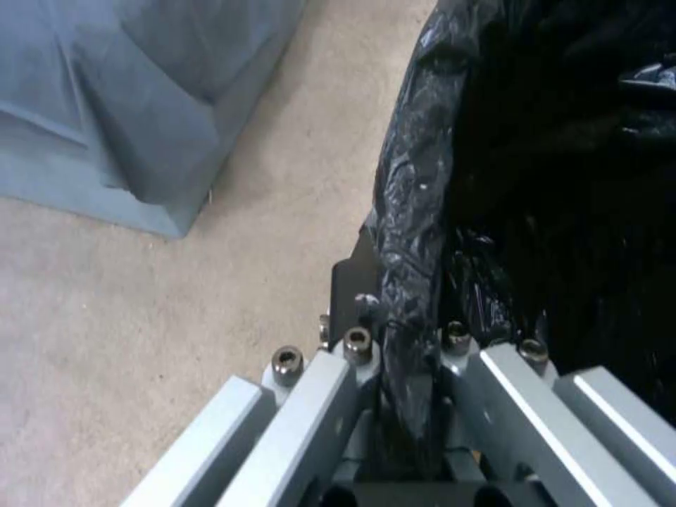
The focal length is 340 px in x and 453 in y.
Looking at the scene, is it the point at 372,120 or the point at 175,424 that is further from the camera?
the point at 372,120

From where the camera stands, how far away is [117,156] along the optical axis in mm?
412

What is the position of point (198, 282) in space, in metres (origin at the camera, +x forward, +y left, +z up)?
(0.541, 0.219, -0.026)

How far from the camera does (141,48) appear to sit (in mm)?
386

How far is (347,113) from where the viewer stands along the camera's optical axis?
671mm

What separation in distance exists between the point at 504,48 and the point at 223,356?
44.2 centimetres

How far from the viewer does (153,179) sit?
1.482 feet

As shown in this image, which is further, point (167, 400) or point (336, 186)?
point (336, 186)

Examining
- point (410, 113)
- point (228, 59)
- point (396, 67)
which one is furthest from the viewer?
point (396, 67)

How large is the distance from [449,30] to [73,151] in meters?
0.553

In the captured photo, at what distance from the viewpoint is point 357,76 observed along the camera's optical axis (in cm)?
71.9

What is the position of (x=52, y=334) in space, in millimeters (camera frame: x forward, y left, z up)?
(534, 445, -86)

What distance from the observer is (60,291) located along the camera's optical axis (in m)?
0.571

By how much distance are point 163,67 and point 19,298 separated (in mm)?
428

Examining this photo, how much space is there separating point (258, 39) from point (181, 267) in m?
0.319

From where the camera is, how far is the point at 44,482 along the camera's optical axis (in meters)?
0.434

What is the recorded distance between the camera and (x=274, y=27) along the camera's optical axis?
636 mm
